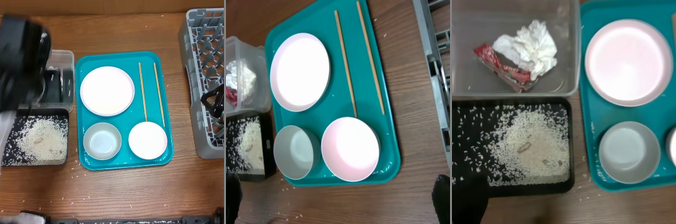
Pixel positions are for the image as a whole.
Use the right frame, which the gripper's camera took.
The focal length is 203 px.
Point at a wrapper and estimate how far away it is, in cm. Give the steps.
Pixel: (502, 67)
Endpoints: (481, 45), (529, 87)
Size in the image = √((529 - 481)² + (87 - 45)²) = 64 px
Real size ≈ 11.9 cm
Depth = focal length · real size / size in the image = 203 · 11.9 / 64 = 37.7 cm
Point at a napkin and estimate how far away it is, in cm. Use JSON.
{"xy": [528, 48], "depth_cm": 38.3}
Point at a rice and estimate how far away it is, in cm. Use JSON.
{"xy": [527, 146], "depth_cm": 42.0}
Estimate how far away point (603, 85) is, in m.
0.434
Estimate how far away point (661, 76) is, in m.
0.440
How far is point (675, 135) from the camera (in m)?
0.398
